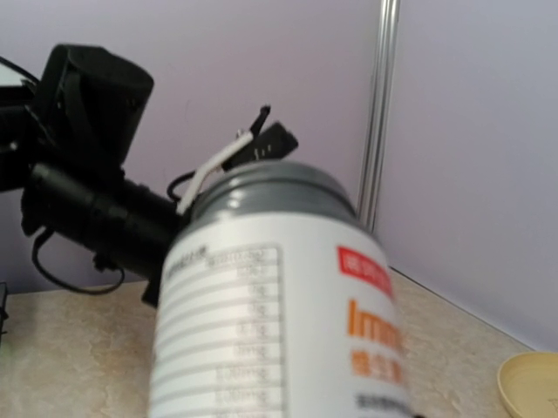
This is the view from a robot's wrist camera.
Q: At what distance from the camera does pixel x=258, y=100 appear in cm?
A: 81.1 cm
Q: Estimate the real-world distance between pixel x=486, y=259 and pixel x=324, y=104. (in cm)
A: 43.0 cm
Q: distance camera pixel x=294, y=59
(in cm)
A: 82.3 cm
Q: How far from pixel x=491, y=95 is pixel x=297, y=330 in cm?
A: 75.1 cm
Q: How far is pixel x=258, y=100 from pixel x=294, y=59 in cm?
A: 10.8 cm
Q: How far back from the lens is pixel x=491, y=95 in cm?
A: 69.1 cm
Q: the depth at pixel x=93, y=235 in cm?
A: 27.7 cm
